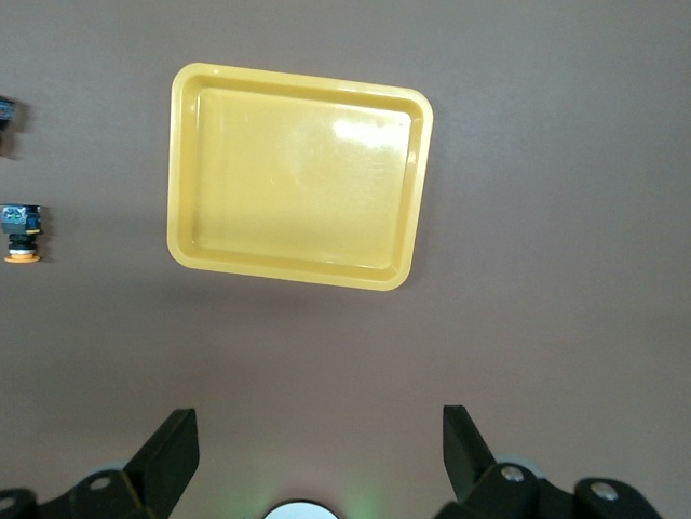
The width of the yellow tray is 0.33 m.
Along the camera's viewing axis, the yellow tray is 0.56 m out.
